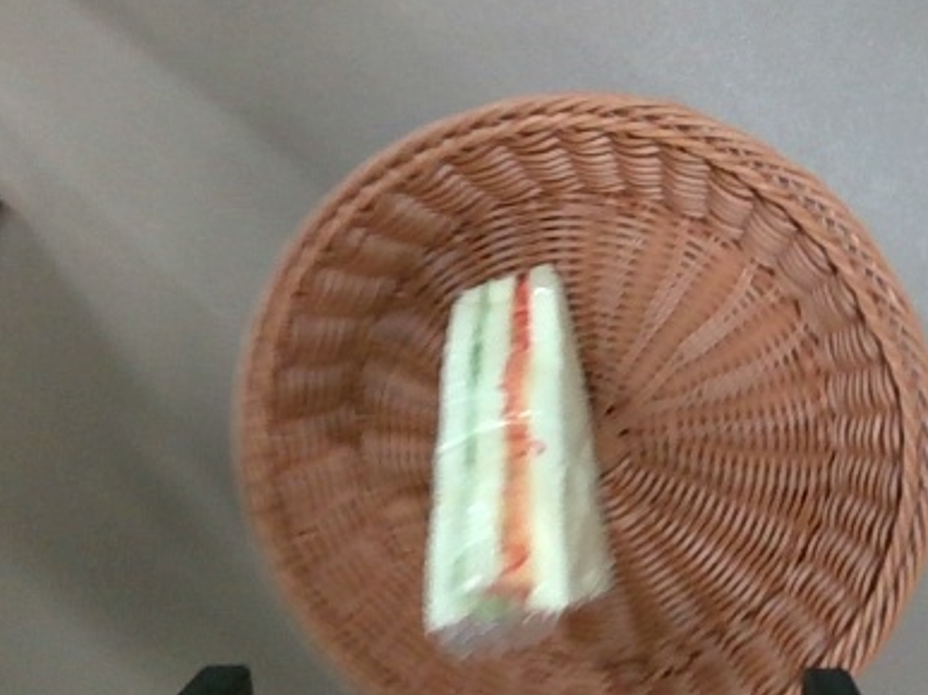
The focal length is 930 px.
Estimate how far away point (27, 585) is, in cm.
48.7
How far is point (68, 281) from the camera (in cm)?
45.3
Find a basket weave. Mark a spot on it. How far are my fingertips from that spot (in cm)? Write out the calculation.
Where the fingertips would meet: at (534, 681), depth ≈ 16.3 cm
Basket weave: at (754, 353), depth ≈ 40.5 cm
Ahead = object depth − fingertip depth = 40.5 − 16.3 = 24.2 cm
Right of the fingertips ≈ 7.8 cm
Down from the fingertips ≈ -6.6 cm
Straight-line distance = √(ahead² + right² + down²) = √(24.2² + 7.8² + (-6.6)²) = 26.3 cm
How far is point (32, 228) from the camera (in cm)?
45.0
